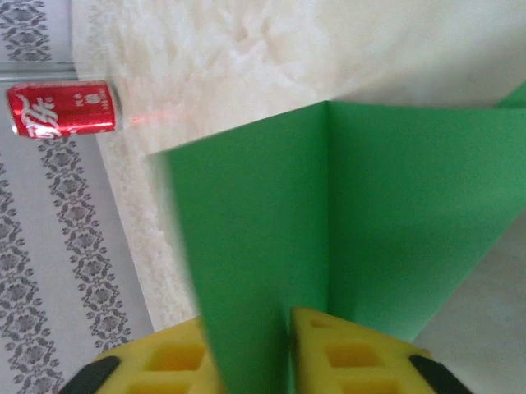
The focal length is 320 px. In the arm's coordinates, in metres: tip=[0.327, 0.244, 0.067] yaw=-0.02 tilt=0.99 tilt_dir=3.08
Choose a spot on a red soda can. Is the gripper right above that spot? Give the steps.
Red soda can: at (62, 108)
Spot straight below the gripper: (376, 266)
Offset right in the picture ≈ -0.392 m
Offset up in the picture ≈ 0.016 m
Picture right, in the arm's axes = (cos(yaw), sin(yaw)) = (cos(-0.02), sin(-0.02)) = (1.000, -0.020)
Picture up, in the arm's axes = (-sin(yaw), cos(yaw)) = (0.020, 1.000)
Move = offset right × picture right + offset up × picture up = -0.392 × (1.000, -0.020) + 0.016 × (0.020, 1.000) = (-0.392, 0.024) m
Goal = tip + move = (0.327, 0.244) + (-0.392, 0.024) = (-0.065, 0.268) m
Distance to move = √((-0.392)² + 0.024²) = 0.393 m
Lined up (within 0.02 m)? 0.393 ≥ 0.02, so no
